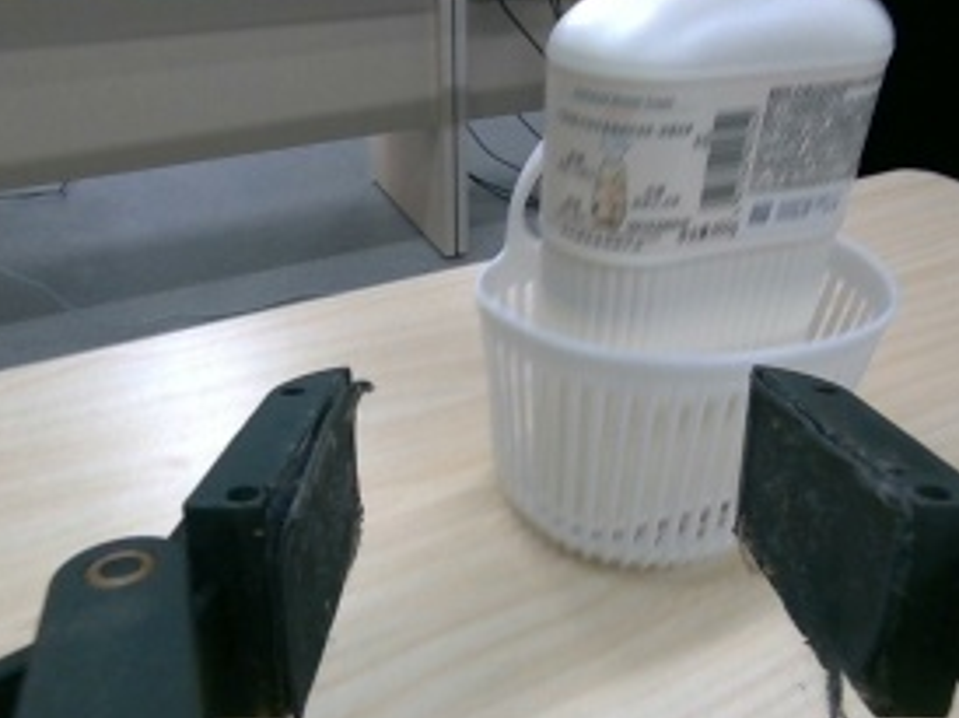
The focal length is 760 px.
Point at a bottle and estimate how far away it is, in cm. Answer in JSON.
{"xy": [719, 57], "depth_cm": 18.6}
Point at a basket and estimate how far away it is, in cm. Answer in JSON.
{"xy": [617, 422], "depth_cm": 23.1}
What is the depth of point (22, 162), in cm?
130.7
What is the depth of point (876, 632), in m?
0.07
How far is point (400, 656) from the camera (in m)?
0.24
